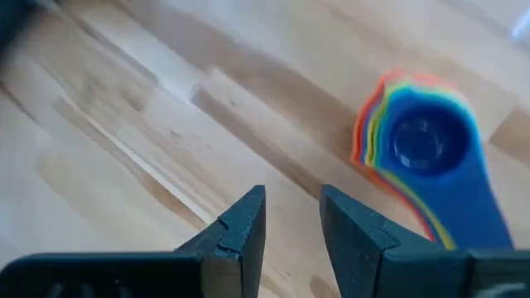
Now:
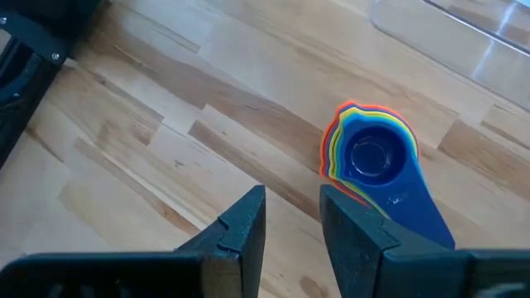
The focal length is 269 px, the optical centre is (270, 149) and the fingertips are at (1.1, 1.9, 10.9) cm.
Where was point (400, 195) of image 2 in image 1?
[452, 190]
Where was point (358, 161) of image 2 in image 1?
[402, 148]
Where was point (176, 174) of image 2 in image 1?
[171, 147]
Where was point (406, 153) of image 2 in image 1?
[468, 142]
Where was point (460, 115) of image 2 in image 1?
[522, 101]
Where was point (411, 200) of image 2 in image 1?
[466, 198]
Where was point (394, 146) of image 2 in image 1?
[452, 131]
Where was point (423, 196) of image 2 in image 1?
[483, 194]
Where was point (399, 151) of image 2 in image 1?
[459, 138]
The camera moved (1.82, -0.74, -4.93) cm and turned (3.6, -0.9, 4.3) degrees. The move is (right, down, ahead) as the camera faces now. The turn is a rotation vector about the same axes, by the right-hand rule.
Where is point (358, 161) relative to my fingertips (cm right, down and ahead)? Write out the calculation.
Match in image 1: (402, 148)
Lens distortion: small
Corrected for the turn = (402, 148) rotated by (-3.6, 0.9, -4.3) degrees = (408, 155)
Disparity in x = 408 - 358 = 50 px
Pixels from centre = 408 - 270 = 138 px
Depth = (focal length * move right - pixels from centre * move ahead) / disparity = (269 * 1.82 - 138 * (-4.93)) / 50 = (489.58 - (-680.34)) / 50 = 1169.92 / 50 = 23.4 cm
Right of the camera = (x - centre x) * depth / focal length = (358 - 270) * 23.4 / 269 = 7.7 cm
Down from the camera = (y - centre y) * depth / focal length = (161 - 149) * 23.4 / 269 = 1.0 cm
Offset = (right, down, depth) - fingertips = (7.7, 1.0, 23.4) - (1.1, 1.9, 10.9) = (6.6, -0.9, 12.5) cm
Between the fingers? no
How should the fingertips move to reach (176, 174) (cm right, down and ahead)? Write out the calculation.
Match in image 1: (171, 147)
Lens distortion: small
Corrected for the turn = (171, 147) rotated by (-3.6, 0.9, -4.3) degrees = (176, 171)
Disparity in y = 171 - 174 = -3 px, too small to triangulate
Depth ~ 33.3 cm
Right of the camera = (x - centre x) * depth / focal length = (176 - 270) * 33.3 / 269 = -11.6 cm
Down from the camera = (y - centre y) * depth / focal length = (174 - 149) * 33.3 / 269 = 3.1 cm
Offset = (right, down, depth) - fingertips = (-11.6, 3.1, 33.3) - (1.1, 1.9, 10.9) = (-12.7, 1.2, 22.4) cm
Between the fingers? no
